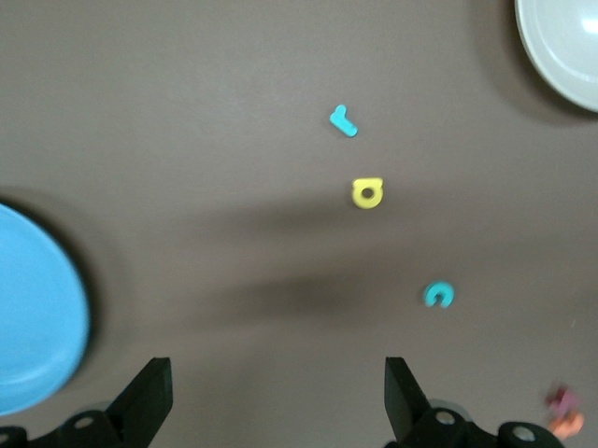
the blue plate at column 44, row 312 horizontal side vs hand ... left
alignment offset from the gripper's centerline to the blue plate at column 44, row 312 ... left: 217 millimetres; down: 25 millimetres
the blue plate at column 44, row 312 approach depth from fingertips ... 150 millimetres
